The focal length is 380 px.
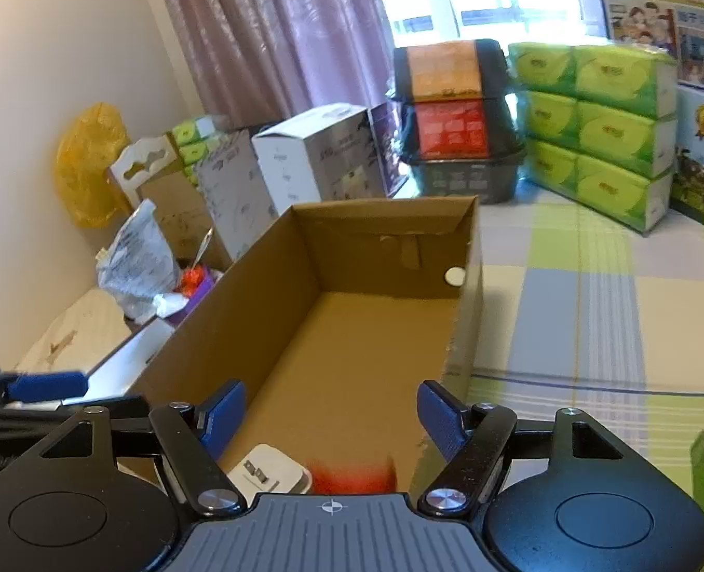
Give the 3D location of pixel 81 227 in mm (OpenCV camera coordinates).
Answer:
(-1134, -257, 1339)

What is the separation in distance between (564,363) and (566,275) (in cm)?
13.8

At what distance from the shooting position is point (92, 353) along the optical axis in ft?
3.340

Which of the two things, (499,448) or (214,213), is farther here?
(214,213)

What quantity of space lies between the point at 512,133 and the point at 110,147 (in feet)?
4.461

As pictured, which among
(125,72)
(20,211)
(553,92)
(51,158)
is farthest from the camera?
(125,72)

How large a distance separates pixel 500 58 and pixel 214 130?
3.782 ft

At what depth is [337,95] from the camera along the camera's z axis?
150.5 centimetres

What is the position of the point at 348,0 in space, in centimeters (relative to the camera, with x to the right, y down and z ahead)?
(0.3, -108.7, 118.6)

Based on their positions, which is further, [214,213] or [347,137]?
[214,213]

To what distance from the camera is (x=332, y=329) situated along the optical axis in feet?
1.461

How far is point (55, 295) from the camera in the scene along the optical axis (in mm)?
1255

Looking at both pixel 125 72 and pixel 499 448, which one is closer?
pixel 499 448

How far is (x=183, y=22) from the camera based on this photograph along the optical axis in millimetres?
1429

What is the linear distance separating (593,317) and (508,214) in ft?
0.800

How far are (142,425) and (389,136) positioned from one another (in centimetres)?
62.6

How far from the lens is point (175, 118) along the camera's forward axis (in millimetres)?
1758

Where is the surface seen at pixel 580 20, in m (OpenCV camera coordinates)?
(0.915, -1.044, 1.061)

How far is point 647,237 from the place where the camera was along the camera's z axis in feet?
1.410

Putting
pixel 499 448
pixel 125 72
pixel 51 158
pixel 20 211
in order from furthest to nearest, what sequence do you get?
pixel 125 72 > pixel 51 158 > pixel 20 211 > pixel 499 448

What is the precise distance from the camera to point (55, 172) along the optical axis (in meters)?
1.141

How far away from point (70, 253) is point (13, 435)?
5.296 feet

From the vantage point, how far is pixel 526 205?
0.564m
